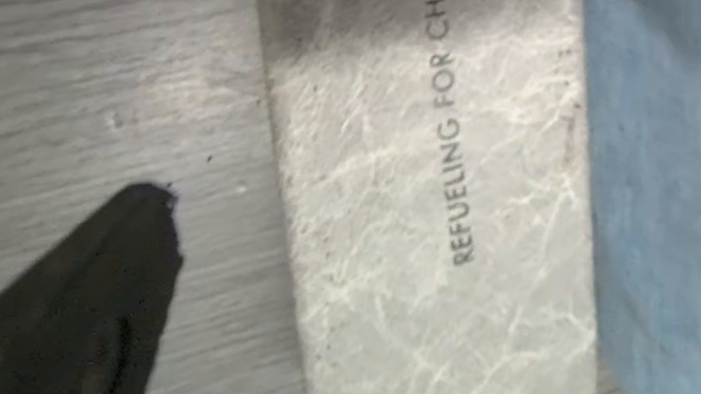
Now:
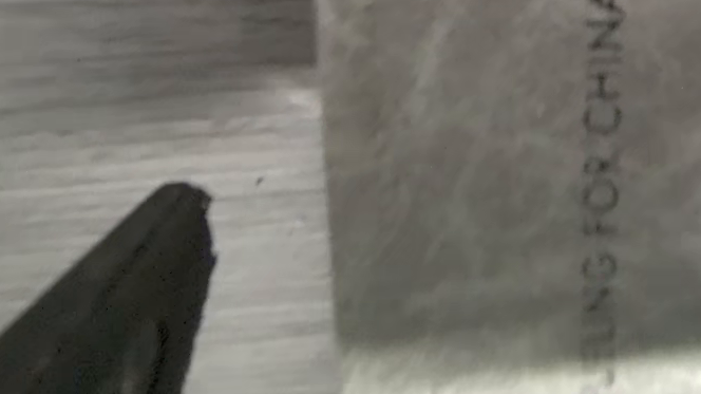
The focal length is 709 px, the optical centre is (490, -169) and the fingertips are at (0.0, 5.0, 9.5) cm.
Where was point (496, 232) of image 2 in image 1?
[381, 114]
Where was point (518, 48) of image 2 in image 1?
out of view
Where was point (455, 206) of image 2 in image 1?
[354, 100]
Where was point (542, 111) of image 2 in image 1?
[400, 28]
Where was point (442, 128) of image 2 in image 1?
[341, 48]
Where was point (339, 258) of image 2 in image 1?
[281, 160]
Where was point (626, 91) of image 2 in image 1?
[449, 9]
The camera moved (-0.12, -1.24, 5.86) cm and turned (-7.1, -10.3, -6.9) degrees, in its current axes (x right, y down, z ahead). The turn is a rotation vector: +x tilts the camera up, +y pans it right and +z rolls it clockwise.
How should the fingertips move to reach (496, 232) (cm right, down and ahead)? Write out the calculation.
Match in image 1: (381, 114)
Lens distortion: small
Without the rotation = (381, 114) rotated by (7.1, 10.3, 6.9) degrees = (485, 6)
Parallax in y = 6 - 232 = -226 px
Pixels from centre = 6 - (-169) = 175 px
Depth = (focal length · move down - pixels from centre · move ahead) / parallax = (709 · (-1.24) - 175 · 5.86) / (-226) = (-879.16 - 1025.5) / (-226) = -1904.66 / (-226) = 8.4 cm
Right of the camera ≈ 0.1 cm
Down from the camera ≈ 4.5 cm
From the fingertips = (right, down, depth) - fingertips = (0.1, 4.5, 8.4) - (0.0, 5.0, 9.5) = (0.1, -0.5, -1.1) cm
Would closing now pinch that exact spot? yes
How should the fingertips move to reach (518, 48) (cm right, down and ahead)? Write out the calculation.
Match in image 1: out of view, so can't triangulate
Estimated depth ≈ 7.7 cm
Right of the camera ≈ 0.3 cm
Down from the camera ≈ 2.2 cm
From the fingertips = (right, down, depth) - fingertips = (0.3, 2.2, 7.7) - (0.0, 5.0, 9.5) = (0.3, -2.8, -1.8) cm
Would closing now pinch that exact spot? no
